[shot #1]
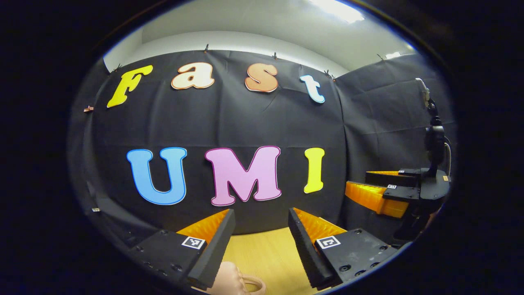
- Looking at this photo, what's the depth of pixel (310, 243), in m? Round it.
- 0.06 meters
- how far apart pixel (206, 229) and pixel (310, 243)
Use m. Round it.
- 0.08 meters
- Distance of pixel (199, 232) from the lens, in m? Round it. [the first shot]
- 0.08 meters
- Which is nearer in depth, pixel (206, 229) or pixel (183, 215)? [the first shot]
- pixel (206, 229)
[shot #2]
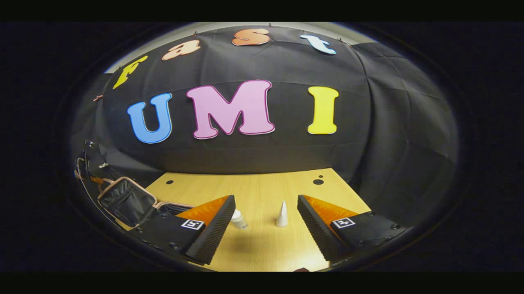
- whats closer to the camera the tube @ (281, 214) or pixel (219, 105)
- the tube @ (281, 214)
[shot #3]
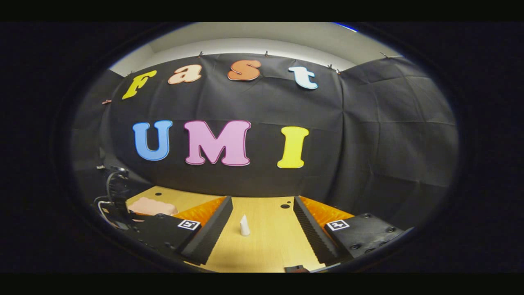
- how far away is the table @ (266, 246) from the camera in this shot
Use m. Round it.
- 0.38 meters
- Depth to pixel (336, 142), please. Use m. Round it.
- 0.71 meters
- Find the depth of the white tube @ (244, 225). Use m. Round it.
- 0.42 meters
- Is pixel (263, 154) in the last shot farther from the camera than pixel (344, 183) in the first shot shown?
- no
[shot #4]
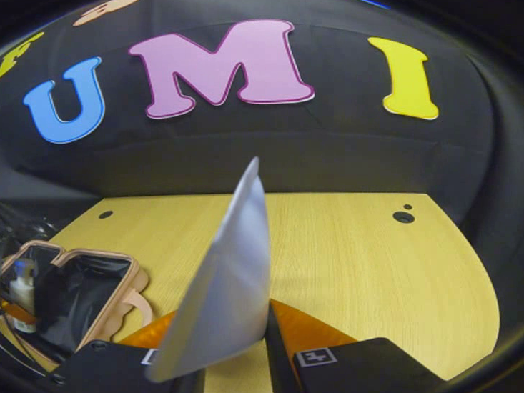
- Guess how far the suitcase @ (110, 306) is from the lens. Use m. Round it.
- 0.21 meters
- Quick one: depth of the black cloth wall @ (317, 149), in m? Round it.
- 0.52 meters
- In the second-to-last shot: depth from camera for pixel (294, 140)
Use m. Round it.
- 0.68 meters
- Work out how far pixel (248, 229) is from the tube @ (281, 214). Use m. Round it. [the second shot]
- 0.15 meters
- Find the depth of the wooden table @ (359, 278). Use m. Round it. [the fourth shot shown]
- 0.32 meters
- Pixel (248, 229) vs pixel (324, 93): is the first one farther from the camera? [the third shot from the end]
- no
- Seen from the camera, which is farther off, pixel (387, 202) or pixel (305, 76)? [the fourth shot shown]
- pixel (387, 202)
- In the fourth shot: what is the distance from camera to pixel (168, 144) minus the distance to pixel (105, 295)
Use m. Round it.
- 0.25 meters
